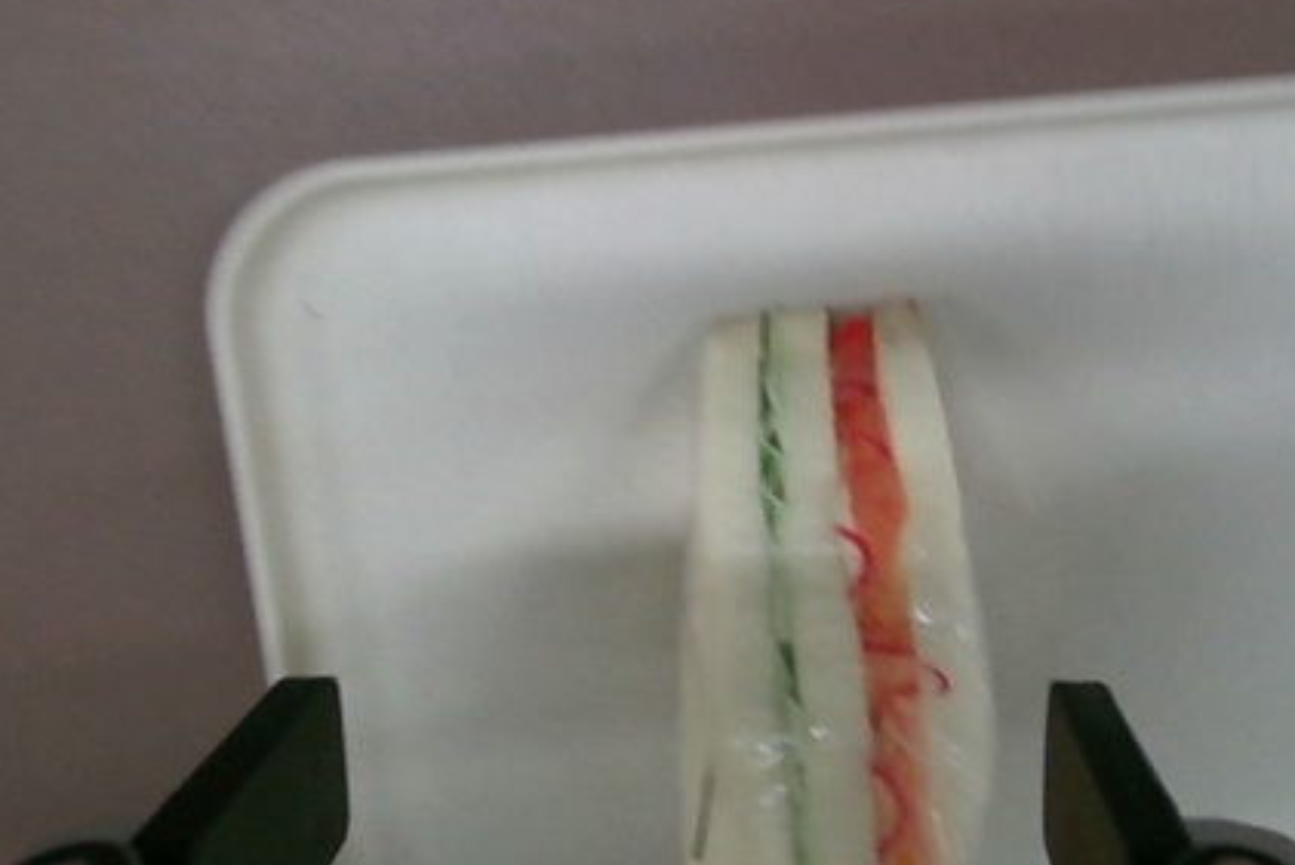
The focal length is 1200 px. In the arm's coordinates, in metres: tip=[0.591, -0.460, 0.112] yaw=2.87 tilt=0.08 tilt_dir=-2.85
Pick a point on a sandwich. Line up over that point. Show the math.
Sandwich: pixel (835, 638)
Spot straight below the gripper: (703, 535)
Gap right in the image ~ 0.024 m
Gap up in the image ~ -0.015 m
Image right, in the arm's axes = (cos(yaw), sin(yaw)) = (cos(2.87), sin(2.87)) = (-0.963, 0.268)
Image up, in the arm's axes = (-sin(yaw), cos(yaw)) = (-0.268, -0.963)
Move = gap right * image right + gap up * image up = 0.024 * (-0.963, 0.268) + (-0.015) * (-0.268, -0.963) = (-0.019, 0.021) m
New position = tip + move = (0.591, -0.460) + (-0.019, 0.021) = (0.572, -0.439) m
Distance to move = sqrt((-0.019)**2 + 0.021**2) = 0.028 m
Lined up to begin with (within 0.02 m)? 0.028 >= 0.02, so no
